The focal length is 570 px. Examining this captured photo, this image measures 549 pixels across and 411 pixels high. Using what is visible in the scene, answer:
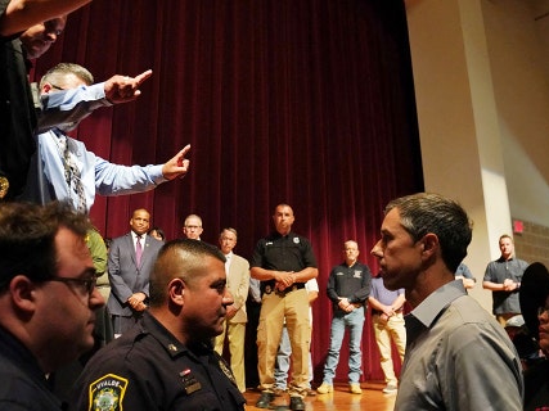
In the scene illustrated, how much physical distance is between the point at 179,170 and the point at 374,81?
20.7 feet

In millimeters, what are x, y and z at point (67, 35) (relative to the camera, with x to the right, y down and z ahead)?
(-1851, -1525, 5009)

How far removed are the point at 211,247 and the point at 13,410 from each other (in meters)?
1.13

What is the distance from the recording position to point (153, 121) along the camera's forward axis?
5.46 m

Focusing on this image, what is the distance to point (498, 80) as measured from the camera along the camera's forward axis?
8.05 meters

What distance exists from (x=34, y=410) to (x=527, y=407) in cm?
164

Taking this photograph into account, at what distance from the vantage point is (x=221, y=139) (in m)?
6.09

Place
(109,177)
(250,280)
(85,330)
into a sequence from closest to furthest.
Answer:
1. (85,330)
2. (109,177)
3. (250,280)

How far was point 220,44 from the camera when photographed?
6.23 meters

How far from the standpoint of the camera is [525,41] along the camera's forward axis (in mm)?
8775

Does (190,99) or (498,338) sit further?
(190,99)

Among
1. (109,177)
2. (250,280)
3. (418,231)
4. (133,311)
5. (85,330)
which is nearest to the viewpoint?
(85,330)

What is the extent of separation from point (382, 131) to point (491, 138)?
1.41 meters

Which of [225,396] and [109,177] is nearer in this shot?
[225,396]

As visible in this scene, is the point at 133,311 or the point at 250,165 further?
the point at 250,165

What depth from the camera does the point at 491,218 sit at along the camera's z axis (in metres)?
6.82

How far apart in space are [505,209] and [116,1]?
16.6ft

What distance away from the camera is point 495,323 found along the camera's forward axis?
135 cm

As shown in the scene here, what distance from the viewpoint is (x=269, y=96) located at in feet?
22.0

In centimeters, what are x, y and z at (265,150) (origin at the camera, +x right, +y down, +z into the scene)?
(-10, -61, 641)

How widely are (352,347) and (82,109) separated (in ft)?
14.8

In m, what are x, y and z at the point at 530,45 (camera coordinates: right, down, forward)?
(3.82, -2.40, 8.85)

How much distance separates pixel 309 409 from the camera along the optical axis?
13.9 ft
